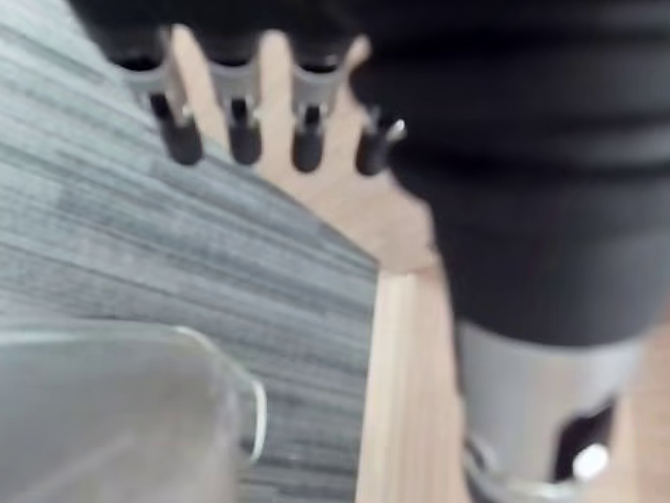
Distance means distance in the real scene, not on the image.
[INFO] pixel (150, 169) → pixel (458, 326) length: 494 millimetres
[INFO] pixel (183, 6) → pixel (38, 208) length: 433 millimetres
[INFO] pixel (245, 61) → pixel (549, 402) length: 112 millimetres
